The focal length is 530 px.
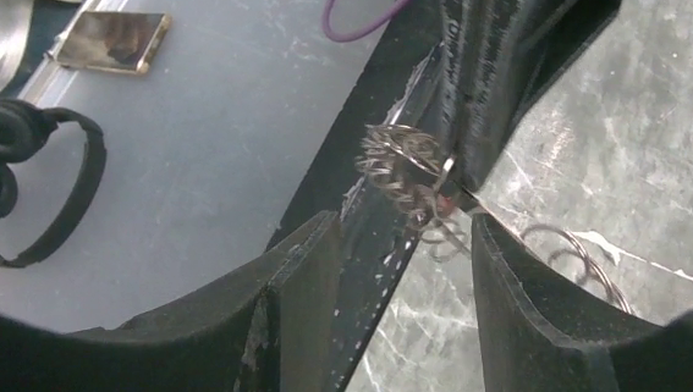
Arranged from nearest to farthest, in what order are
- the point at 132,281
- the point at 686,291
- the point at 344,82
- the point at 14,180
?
the point at 686,291, the point at 344,82, the point at 132,281, the point at 14,180

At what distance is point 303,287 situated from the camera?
10.9 cm

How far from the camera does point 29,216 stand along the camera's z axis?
616 mm

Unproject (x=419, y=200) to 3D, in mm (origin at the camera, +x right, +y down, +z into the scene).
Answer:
(22, 1, 156)

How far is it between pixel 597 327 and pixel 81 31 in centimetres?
74.8

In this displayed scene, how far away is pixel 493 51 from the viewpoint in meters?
0.12

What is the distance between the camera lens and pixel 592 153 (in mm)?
355

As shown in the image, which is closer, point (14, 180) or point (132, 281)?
point (132, 281)

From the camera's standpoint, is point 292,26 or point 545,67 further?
point 292,26

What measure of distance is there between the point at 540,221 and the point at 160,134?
39.4 cm

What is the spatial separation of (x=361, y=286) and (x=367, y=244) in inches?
1.25

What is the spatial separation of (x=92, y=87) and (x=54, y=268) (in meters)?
0.21

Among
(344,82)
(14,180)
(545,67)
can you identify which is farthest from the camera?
(14,180)

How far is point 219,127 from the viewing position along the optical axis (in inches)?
20.96

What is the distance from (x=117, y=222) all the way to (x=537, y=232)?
40.3cm

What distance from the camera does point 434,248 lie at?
39.0 cm

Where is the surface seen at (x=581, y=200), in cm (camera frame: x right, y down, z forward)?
(16.2, 0.4, 34.9)

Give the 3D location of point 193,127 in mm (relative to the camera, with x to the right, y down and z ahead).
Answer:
(-149, -69, 549)

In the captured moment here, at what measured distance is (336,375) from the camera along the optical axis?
0.40 metres

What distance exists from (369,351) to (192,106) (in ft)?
1.03

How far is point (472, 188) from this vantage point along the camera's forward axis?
0.14 metres

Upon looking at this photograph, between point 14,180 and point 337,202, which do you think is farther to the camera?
point 14,180

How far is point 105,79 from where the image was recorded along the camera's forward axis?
64.5 cm
